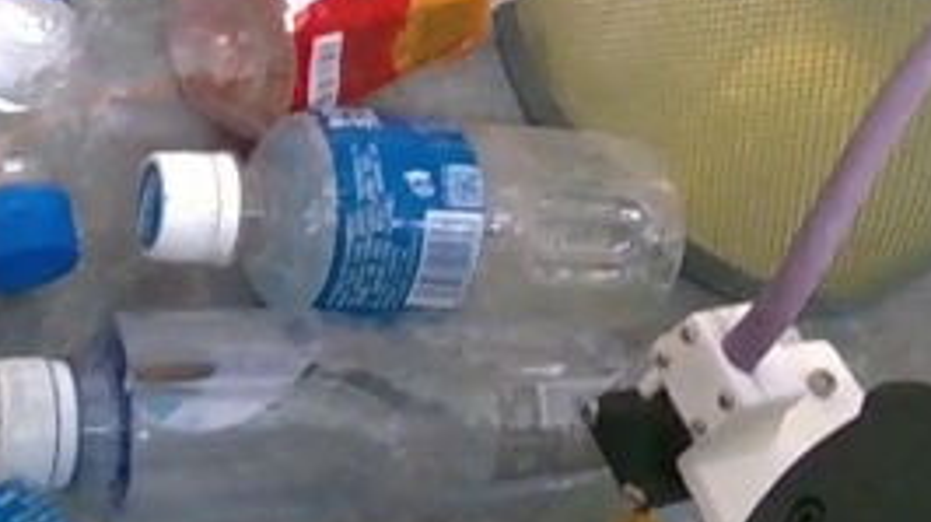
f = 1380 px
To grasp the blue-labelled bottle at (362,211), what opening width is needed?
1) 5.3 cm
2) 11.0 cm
1
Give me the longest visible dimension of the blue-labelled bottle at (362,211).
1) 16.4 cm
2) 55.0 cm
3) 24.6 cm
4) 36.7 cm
1
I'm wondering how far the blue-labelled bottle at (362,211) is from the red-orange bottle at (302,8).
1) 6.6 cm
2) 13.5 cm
1
